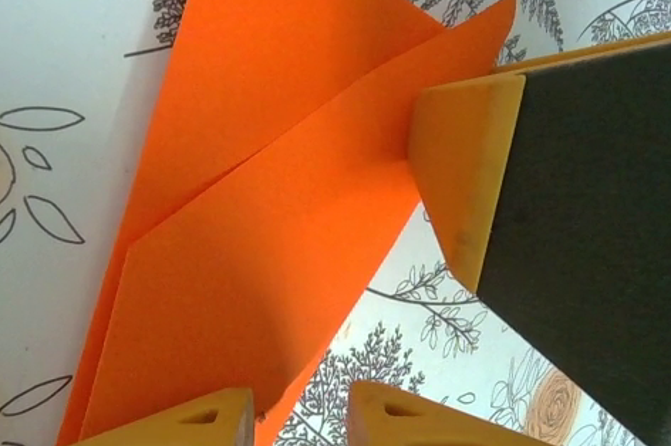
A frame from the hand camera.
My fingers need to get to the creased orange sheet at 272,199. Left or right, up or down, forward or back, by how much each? 0.2 inches to the left, 1.2 inches up, 0.8 inches forward.
